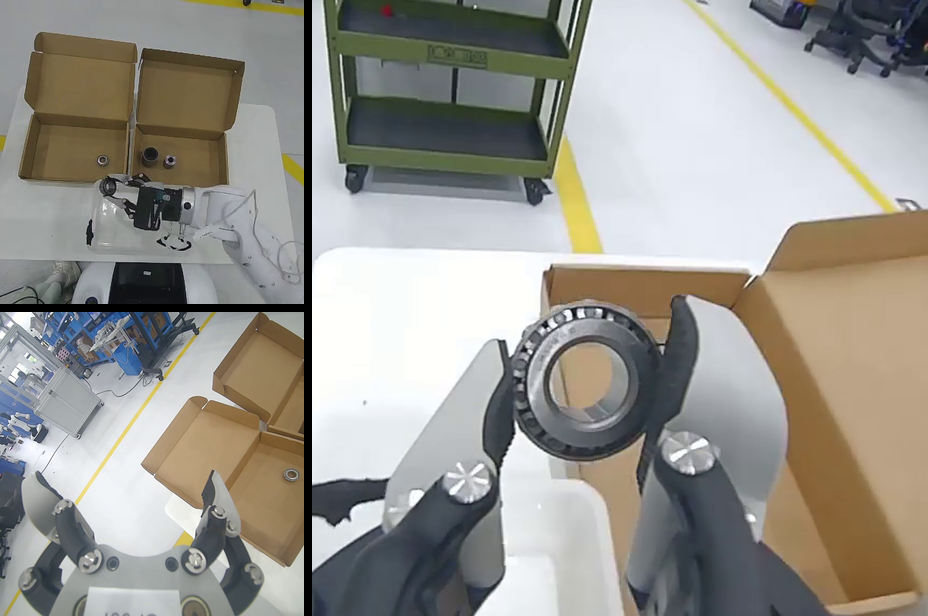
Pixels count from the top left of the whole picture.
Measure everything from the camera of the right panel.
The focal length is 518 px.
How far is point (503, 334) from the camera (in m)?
0.502
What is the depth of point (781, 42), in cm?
339.9
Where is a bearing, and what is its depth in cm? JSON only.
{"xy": [577, 432], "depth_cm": 12.0}
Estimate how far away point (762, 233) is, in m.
1.796
